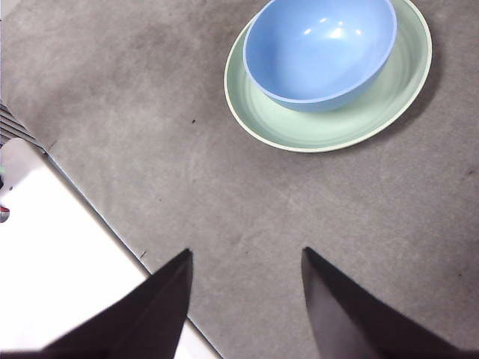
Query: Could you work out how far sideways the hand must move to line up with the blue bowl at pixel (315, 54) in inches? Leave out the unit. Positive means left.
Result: -3
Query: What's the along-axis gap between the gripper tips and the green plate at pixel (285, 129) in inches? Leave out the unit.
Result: 9
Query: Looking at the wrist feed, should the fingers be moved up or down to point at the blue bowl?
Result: up
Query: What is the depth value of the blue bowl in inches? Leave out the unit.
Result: 14
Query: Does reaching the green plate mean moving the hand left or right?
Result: right
